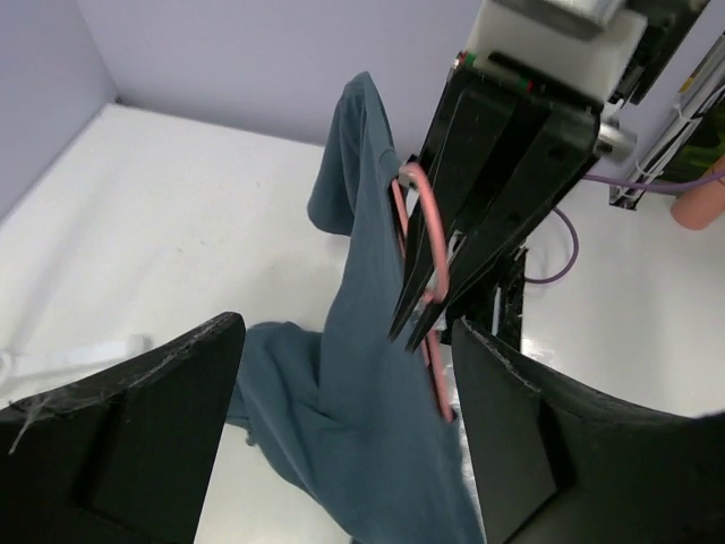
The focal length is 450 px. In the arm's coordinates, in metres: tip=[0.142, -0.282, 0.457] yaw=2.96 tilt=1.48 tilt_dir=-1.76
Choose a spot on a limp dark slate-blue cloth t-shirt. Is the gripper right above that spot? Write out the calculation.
Limp dark slate-blue cloth t-shirt: pixel (338, 408)
Spot straight below the gripper: (337, 502)
Offset right in the image ≈ -0.002 m
Offset up in the image ≈ 0.095 m
Image right, in the arm's axes = (cos(yaw), sin(yaw)) = (cos(2.96), sin(2.96)) = (-0.984, 0.181)
Image up, in the arm's axes = (-sin(yaw), cos(yaw)) = (-0.181, -0.984)
Move = offset right × image right + offset up × image up = -0.002 × (-0.984, 0.181) + 0.095 × (-0.181, -0.984) = (-0.015, -0.094) m
Target = tip + move = (0.142, -0.282) + (-0.015, -0.094) = (0.127, -0.376) m
Length of the move = √((-0.015)² + (-0.094)²) = 0.095 m
Lined up (within 0.02 m)? 0.095 ≥ 0.02, so no
